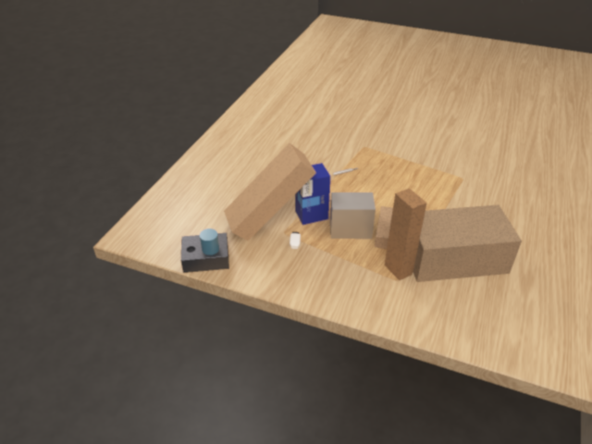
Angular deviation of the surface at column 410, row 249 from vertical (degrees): 0
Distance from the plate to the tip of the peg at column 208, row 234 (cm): 3.2
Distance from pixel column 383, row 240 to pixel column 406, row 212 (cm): 13.9
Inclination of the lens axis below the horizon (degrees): 41
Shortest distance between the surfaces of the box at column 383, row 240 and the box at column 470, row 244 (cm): 2.4
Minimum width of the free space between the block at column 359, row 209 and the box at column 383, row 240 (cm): 0.7
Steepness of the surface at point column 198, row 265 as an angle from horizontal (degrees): 90
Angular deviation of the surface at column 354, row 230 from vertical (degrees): 0
